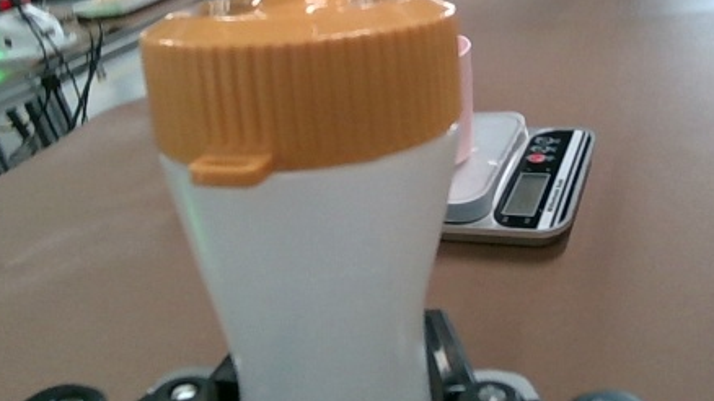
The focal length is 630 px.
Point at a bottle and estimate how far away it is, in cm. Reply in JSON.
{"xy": [304, 93], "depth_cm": 7.9}
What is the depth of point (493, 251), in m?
0.41
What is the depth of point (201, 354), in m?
0.38
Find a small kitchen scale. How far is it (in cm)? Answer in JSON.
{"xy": [517, 188], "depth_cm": 43.9}
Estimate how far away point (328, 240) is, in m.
0.09
